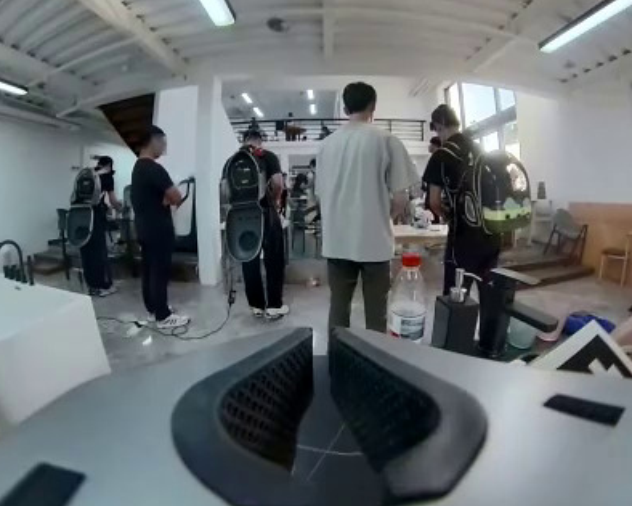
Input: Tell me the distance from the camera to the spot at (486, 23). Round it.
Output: Around 5 ft.
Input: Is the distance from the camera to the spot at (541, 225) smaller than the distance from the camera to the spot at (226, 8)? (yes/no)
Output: no
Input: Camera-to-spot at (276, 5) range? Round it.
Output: I'd estimate 5 ft.
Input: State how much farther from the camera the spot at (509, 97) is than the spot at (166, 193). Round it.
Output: The spot at (509, 97) is 6 ft farther back.
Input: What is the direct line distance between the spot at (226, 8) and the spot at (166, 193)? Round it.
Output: About 5 ft.
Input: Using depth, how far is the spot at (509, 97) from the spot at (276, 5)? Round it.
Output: Approximately 17 ft.
